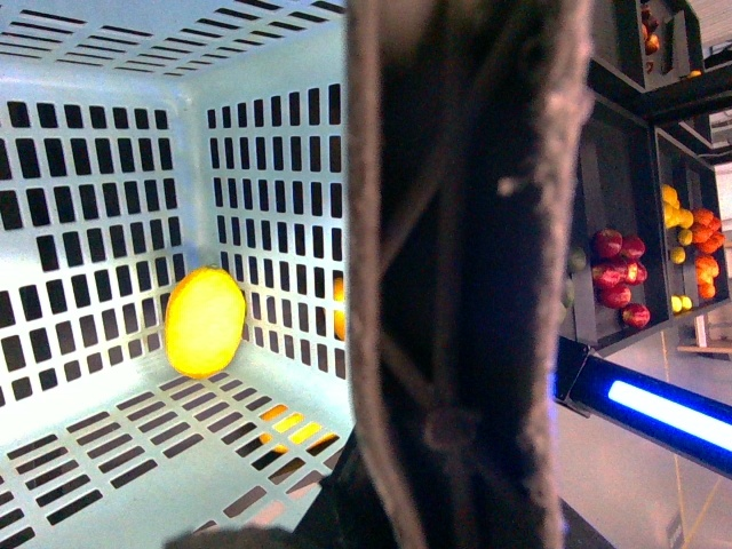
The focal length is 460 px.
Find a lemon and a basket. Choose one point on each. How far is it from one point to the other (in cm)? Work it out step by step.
Lemon: pixel (207, 305), depth ≈ 31.3 cm
Basket: pixel (172, 130), depth ≈ 30.7 cm
Difference across the image ≈ 12.1 cm
Depth difference = 31.3 - 30.7 = 0.6 cm
Total distance = √(difference across the image² + depth difference²) = √(12.1² + 0.6²) = 12.1 cm
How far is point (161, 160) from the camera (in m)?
0.30
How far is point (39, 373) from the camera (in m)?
0.28
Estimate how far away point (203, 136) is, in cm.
31.1
